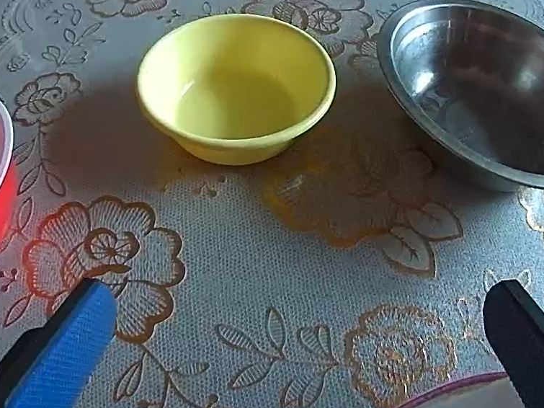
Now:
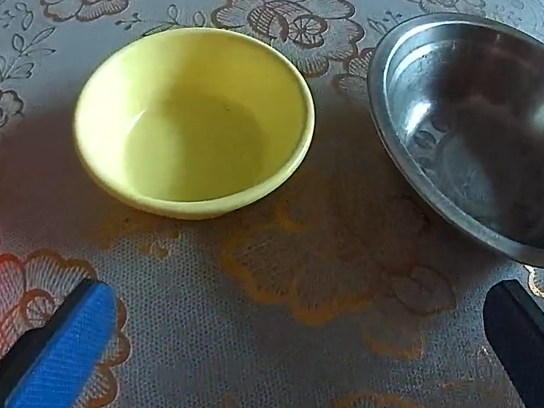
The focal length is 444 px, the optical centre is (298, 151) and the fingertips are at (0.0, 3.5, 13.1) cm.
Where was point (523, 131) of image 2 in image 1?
[513, 95]
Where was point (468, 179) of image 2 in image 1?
[468, 134]
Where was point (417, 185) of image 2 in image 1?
[425, 126]
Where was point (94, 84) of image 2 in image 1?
[150, 56]
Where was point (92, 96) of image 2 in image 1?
[150, 65]
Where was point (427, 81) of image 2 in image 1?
[429, 56]
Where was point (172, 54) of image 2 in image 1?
[212, 36]
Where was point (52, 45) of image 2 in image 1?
[102, 37]
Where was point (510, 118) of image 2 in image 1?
[501, 85]
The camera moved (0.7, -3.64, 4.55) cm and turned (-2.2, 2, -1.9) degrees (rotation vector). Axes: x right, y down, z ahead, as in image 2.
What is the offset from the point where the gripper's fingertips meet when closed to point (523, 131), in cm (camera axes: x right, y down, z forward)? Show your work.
Match in image 1: (513, 95)
Lens distortion: too large to triangulate
Depth ≈ 27.0 cm
Right of the camera ≈ 15.1 cm
Down from the camera ≈ -1.3 cm
From the fingertips = (right, down, depth) - fingertips = (15.1, -1.3, 27.0) - (0.0, 3.5, 13.1) = (15.1, -4.8, 13.9) cm
Is that point where the fingertips would close? no
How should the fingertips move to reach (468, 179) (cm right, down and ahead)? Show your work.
Match in image 1: (468, 134)
Lens distortion: small
Corrected for the turn = (468, 134) rotated by (2.2, -2, 1.9) degrees = (452, 123)
Parallax in y = 123 - 179 = -56 px
Pixels from centre = 123 - 151 = -28 px
Depth = (focal length × move down - pixels from centre × move ahead) / parallax = (444 × (-3.64) - (-28) × 4.55) / (-56) = (-1616.16 - (-127.4)) / (-56) = -1488.76 / (-56) = 26.6 cm
Right of the camera ≈ 10.8 cm
Down from the camera ≈ 1.8 cm
From the fingertips = (right, down, depth) - fingertips = (10.8, 1.8, 26.6) - (0.0, 3.5, 13.1) = (10.8, -1.7, 13.5) cm
Is that point where the fingertips would close? no
